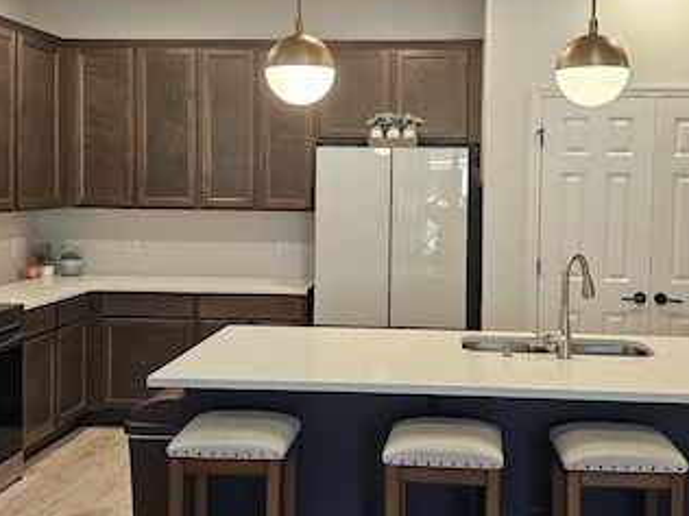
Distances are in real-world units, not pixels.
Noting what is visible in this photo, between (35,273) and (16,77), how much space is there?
131 cm

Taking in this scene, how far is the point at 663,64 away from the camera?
4.85m

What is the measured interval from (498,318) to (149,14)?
10.0 feet

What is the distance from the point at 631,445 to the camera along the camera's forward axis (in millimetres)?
2790

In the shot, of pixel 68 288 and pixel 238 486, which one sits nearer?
pixel 238 486

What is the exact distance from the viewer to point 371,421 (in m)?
3.24

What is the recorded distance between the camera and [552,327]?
4961 millimetres

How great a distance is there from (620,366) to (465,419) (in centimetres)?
54

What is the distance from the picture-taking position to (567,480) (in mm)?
2796

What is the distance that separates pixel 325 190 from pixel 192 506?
7.93 feet

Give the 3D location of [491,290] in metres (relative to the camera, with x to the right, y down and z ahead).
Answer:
(0.80, 0.17, 5.04)

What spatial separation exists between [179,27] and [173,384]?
12.5 feet

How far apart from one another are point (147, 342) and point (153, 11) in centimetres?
218

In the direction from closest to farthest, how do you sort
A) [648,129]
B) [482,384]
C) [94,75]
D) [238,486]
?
[482,384] → [238,486] → [648,129] → [94,75]

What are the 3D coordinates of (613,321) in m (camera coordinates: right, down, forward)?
(1.43, 0.33, 4.95)

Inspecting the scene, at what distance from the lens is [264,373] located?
2.91 meters

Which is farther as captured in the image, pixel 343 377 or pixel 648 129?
pixel 648 129

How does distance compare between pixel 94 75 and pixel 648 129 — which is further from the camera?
pixel 94 75

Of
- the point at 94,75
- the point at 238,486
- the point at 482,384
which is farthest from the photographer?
the point at 94,75

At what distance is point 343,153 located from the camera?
17.5ft

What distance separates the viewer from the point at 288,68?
314 cm

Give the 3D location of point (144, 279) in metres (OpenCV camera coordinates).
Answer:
(-1.28, 0.14, 6.06)

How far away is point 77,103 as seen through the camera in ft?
19.5
